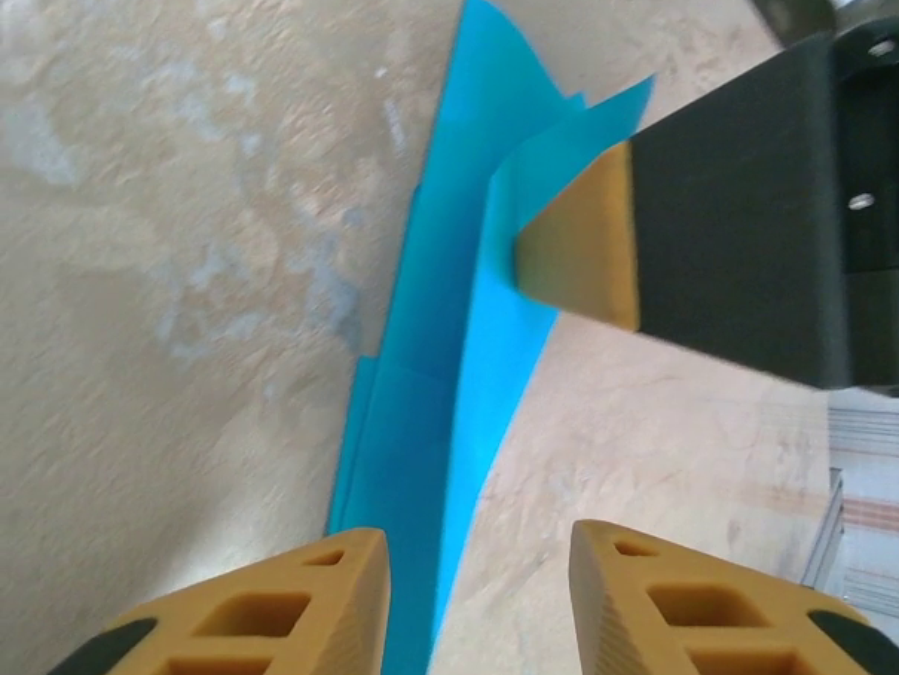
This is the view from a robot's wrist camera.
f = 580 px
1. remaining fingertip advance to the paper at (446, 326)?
approximately 6.1 cm
